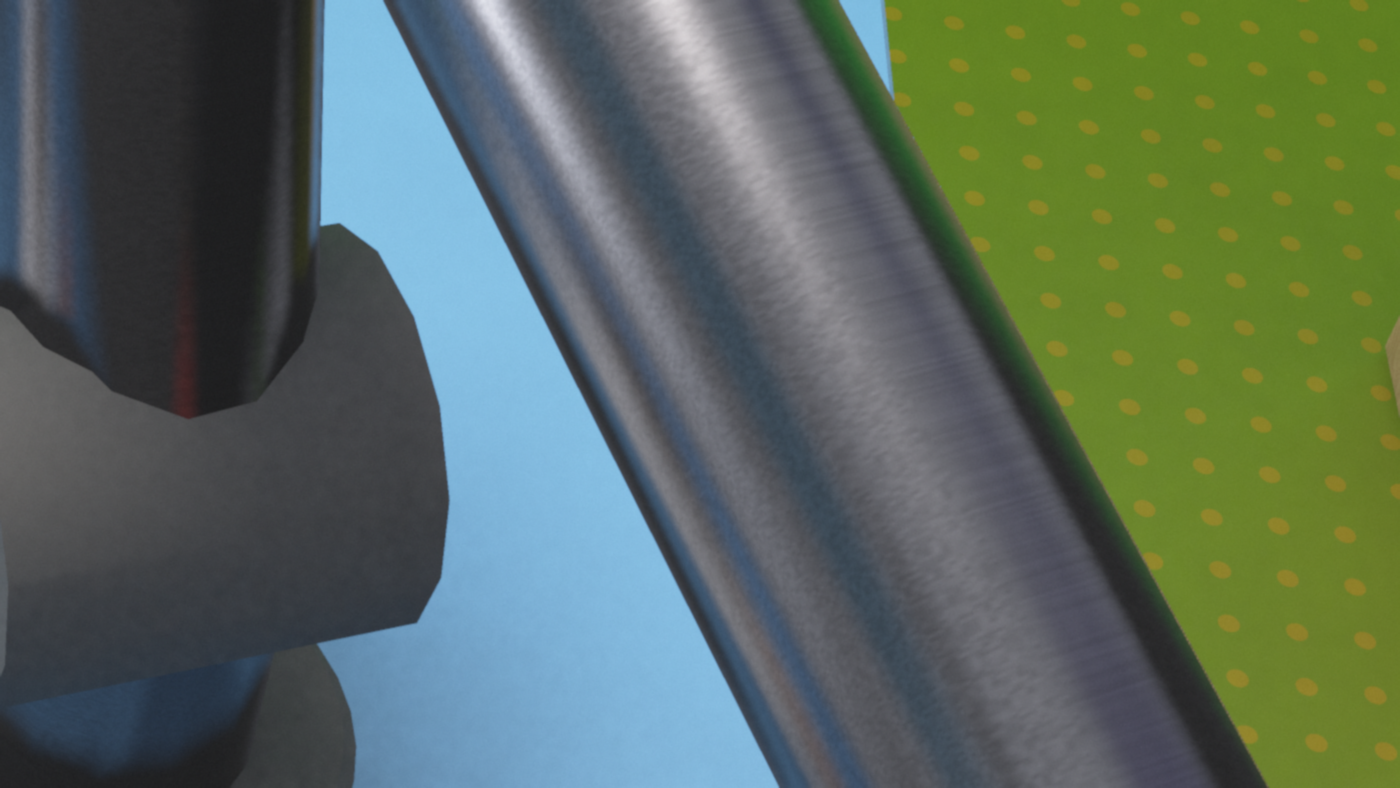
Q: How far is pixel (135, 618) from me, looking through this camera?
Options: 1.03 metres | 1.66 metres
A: 1.03 metres
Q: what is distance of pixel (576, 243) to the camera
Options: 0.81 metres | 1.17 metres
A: 0.81 metres
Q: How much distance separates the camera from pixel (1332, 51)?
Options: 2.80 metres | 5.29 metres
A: 2.80 metres
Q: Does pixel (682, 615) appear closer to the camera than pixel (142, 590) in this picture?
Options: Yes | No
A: No
